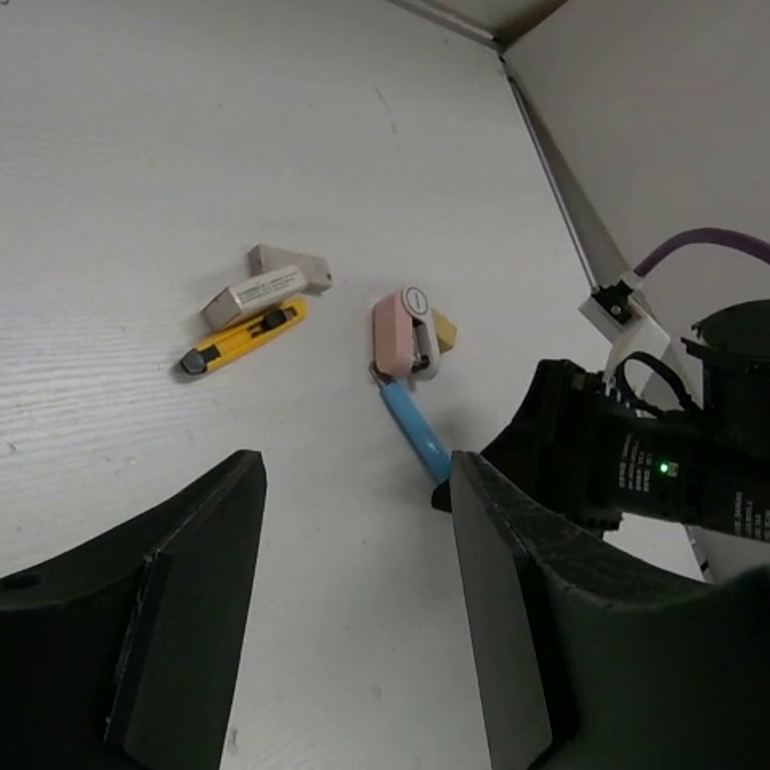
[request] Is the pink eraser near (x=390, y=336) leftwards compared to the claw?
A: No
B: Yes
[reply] A: No
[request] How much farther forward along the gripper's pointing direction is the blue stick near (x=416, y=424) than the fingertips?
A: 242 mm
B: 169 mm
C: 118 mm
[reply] B: 169 mm
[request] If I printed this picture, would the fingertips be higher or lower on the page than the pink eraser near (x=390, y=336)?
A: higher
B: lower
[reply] B: lower
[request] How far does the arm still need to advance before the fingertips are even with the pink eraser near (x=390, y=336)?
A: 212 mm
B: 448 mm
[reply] A: 212 mm
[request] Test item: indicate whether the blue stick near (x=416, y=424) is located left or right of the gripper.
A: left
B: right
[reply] B: right
